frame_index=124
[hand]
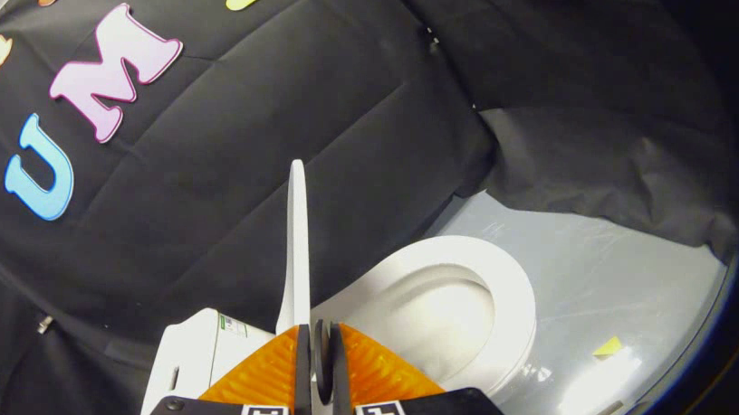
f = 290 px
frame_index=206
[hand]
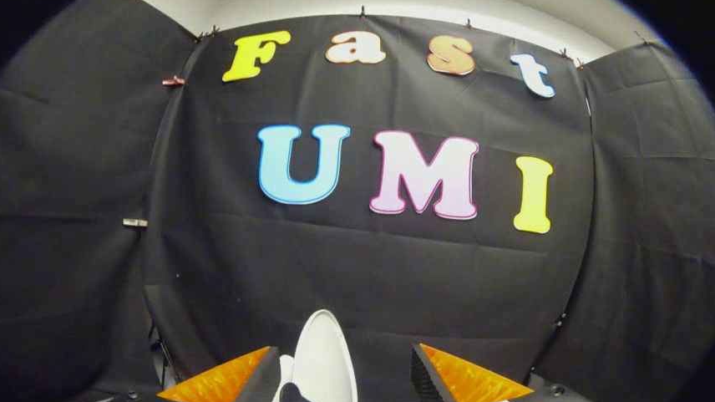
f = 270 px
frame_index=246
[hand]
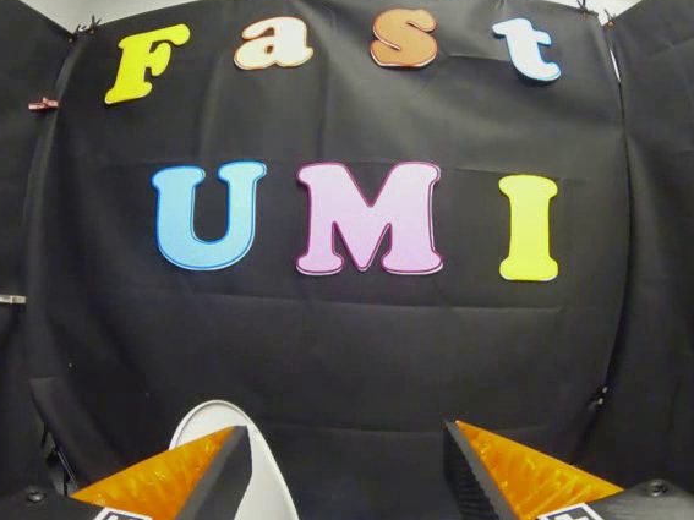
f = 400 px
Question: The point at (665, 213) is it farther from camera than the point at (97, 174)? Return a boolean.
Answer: false

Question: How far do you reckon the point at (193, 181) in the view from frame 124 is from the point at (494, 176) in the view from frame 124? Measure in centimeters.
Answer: 122.1 cm

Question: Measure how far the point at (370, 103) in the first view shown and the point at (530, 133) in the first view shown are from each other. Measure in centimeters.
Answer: 62.4 cm

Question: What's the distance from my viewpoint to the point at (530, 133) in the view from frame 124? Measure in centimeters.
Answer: 95.0 cm

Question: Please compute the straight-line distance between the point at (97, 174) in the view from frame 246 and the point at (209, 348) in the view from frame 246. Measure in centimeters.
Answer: 72.2 cm

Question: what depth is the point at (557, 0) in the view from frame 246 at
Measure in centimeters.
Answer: 95.4 cm

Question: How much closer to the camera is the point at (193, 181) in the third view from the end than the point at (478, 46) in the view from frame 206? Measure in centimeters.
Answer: 21.4 cm

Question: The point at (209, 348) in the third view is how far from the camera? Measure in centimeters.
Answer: 105.2 cm

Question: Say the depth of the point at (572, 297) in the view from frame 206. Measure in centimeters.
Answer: 80.6 cm

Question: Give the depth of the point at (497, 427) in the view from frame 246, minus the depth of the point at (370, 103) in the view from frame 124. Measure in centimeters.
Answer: 16.3 cm

